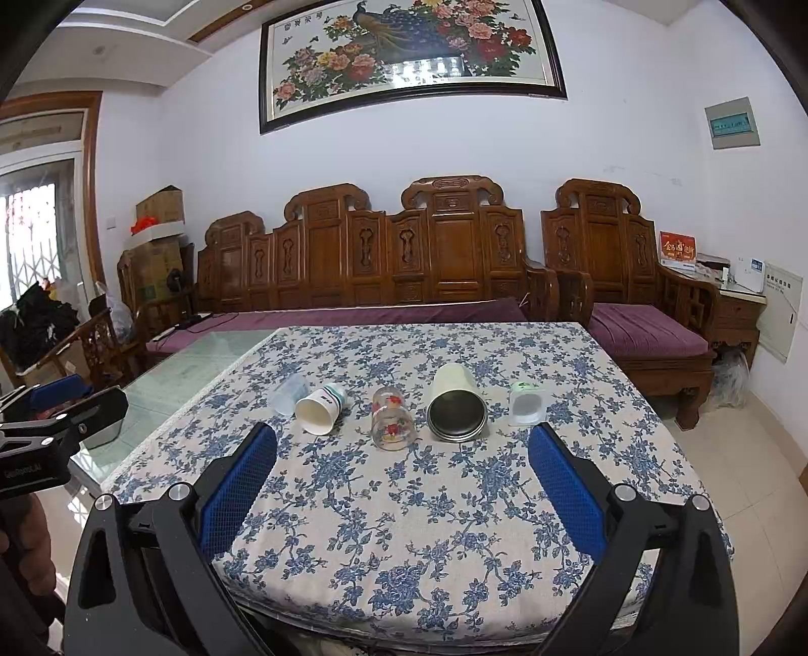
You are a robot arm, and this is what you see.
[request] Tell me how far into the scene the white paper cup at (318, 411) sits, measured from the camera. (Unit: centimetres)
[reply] 48 cm.
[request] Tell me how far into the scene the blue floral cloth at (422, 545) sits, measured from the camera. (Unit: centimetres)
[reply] 29 cm.
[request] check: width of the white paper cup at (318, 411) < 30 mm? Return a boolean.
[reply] False
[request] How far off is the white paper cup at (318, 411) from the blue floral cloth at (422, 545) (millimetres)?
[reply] 270 mm.
